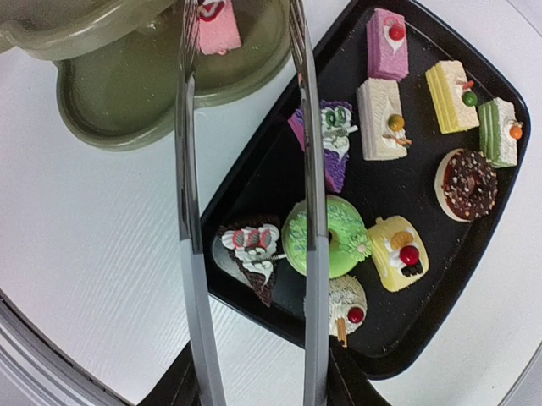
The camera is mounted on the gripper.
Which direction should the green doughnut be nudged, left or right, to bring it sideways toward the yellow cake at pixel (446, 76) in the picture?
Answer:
right
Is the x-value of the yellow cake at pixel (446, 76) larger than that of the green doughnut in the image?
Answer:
yes
